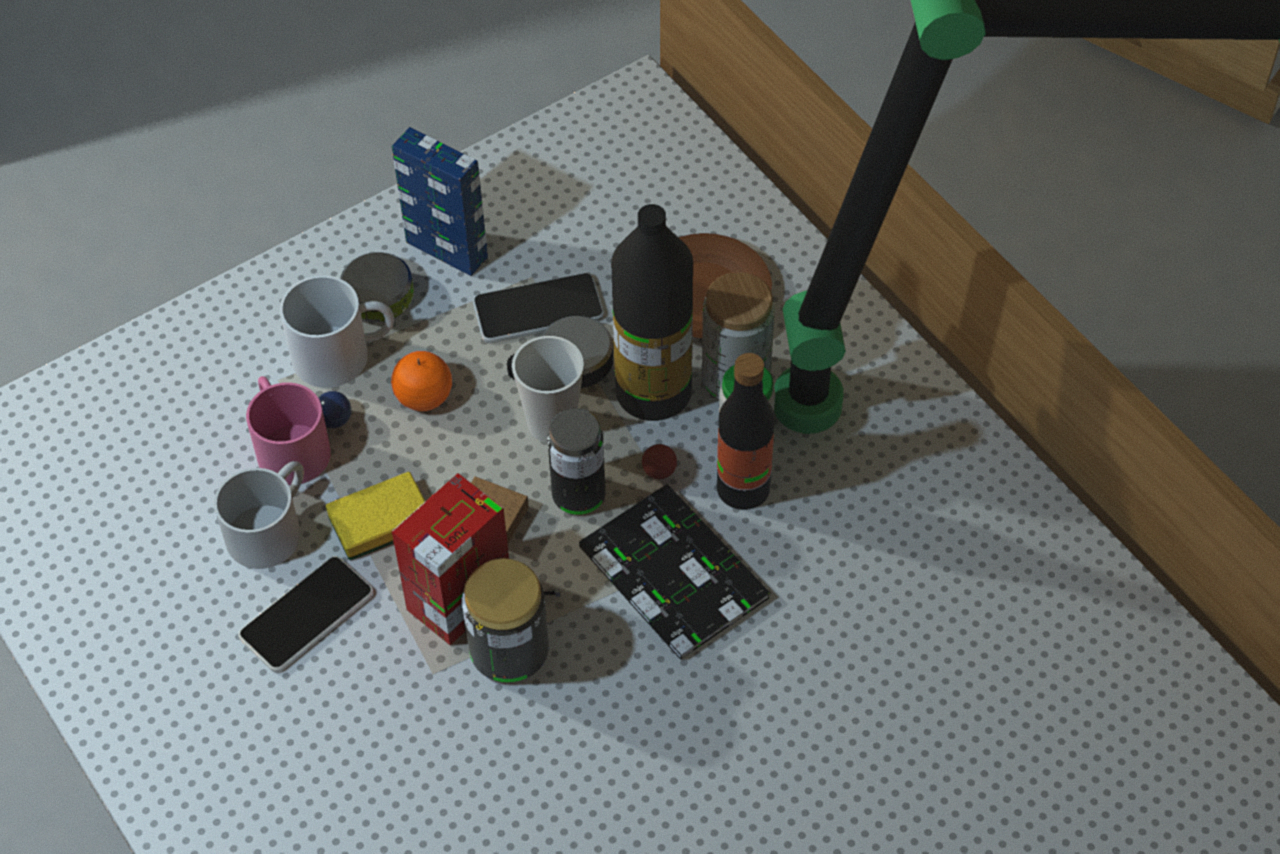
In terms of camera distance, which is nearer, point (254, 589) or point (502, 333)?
point (254, 589)

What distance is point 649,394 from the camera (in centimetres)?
253.4

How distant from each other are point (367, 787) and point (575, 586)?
0.317 meters

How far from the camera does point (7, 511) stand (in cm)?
251.6

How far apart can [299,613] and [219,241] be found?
136.2 cm

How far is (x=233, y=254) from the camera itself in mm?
3639

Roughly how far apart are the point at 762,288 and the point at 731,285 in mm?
34

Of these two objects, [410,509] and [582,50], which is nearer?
[410,509]

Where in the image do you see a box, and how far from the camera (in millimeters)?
(440, 200), 2613 millimeters

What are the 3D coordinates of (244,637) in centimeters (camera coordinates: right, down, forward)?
(-42.2, 22.5, 241.1)

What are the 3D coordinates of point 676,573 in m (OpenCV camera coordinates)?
(0.040, 0.159, 2.447)

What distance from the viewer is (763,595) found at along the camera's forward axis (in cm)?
243.0

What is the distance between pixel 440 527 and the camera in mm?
2307

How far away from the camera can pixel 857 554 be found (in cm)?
247.2

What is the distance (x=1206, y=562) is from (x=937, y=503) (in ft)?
0.981

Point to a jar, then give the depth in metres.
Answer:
(505, 620), 2.285 metres

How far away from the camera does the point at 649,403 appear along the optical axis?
2549 millimetres

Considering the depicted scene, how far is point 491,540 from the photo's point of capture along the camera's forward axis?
2.342m

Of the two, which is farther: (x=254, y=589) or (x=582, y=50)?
(x=582, y=50)
